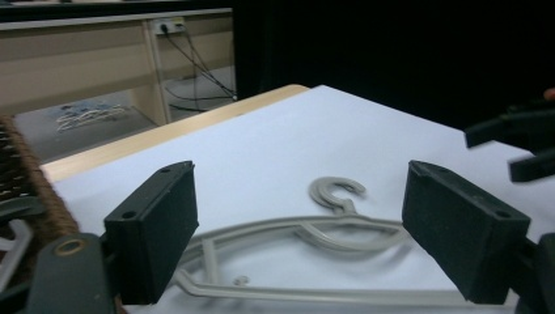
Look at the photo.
Range to the surface at (x=73, y=37)? -> 1237 mm.
depth of the surface at (x=436, y=183) -> 84 mm.
The surface at (x=1, y=225) is how far from the surface at (x=73, y=37)? -> 1270 mm.
Tell me: the surface at (x=433, y=139) or the surface at (x=1, y=225), which is nearer the camera? -> The surface at (x=1, y=225).
does the surface at (x=29, y=161) sit closer to the lens than the surface at (x=505, y=257) does -> No.
How far back from the lens is the surface at (x=266, y=58)? -> 1422 mm.
how far apart the surface at (x=436, y=183) and the surface at (x=505, y=257) -> 24 mm.
